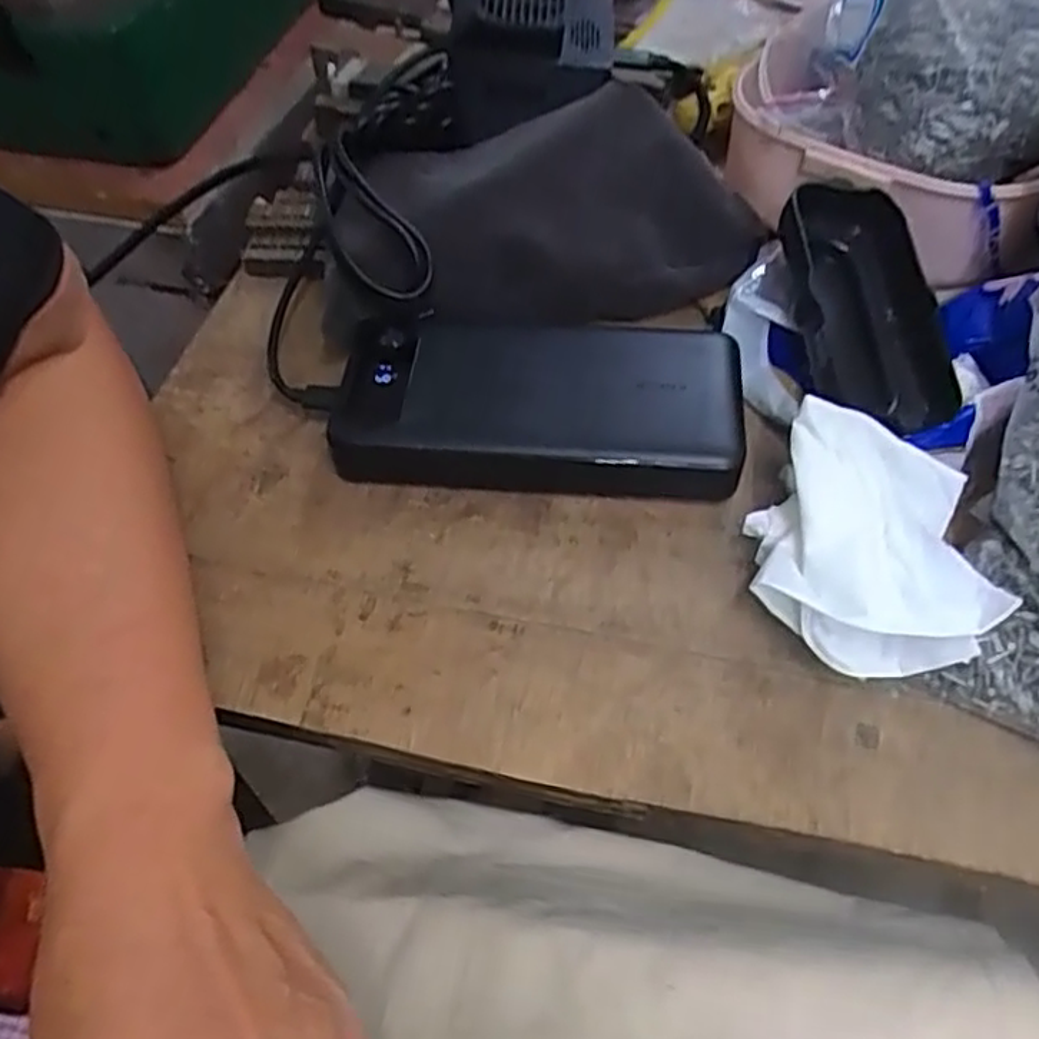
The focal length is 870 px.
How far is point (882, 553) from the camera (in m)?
0.271
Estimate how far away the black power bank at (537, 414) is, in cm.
34.4
